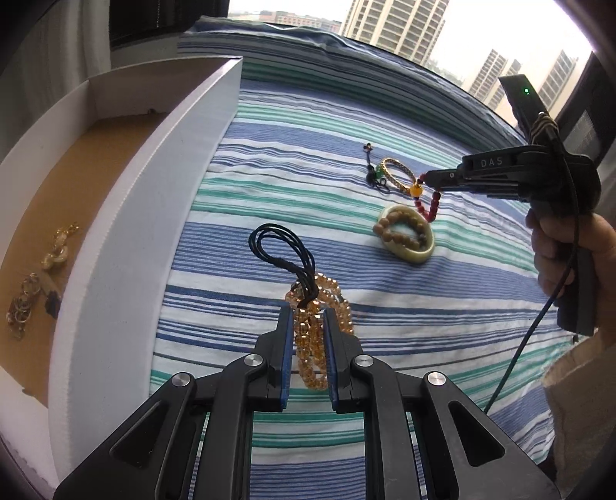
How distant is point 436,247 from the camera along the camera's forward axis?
261mm

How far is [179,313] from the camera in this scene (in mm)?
164

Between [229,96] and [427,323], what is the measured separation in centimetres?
35.6

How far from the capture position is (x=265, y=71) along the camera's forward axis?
0.403 meters

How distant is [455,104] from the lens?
43.4cm

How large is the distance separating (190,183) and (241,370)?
0.189 m

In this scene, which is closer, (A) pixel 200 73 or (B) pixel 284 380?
(B) pixel 284 380

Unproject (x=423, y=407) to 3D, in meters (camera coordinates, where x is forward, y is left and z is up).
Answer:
(0.061, -0.040, -0.052)

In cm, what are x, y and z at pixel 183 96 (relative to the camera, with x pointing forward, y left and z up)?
(27.9, 19.5, 24.9)

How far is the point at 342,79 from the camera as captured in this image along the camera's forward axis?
42.0 cm

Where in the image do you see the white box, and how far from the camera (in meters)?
[127, 238], 0.105 meters

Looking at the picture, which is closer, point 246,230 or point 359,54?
point 246,230

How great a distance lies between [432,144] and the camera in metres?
0.432

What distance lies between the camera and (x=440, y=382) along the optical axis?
0.206 ft

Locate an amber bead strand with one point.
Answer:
(308, 346)

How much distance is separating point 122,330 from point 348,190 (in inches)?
10.29

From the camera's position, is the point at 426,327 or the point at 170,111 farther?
the point at 170,111

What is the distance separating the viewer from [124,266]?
10.5 cm

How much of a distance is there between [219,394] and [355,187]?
26.8cm
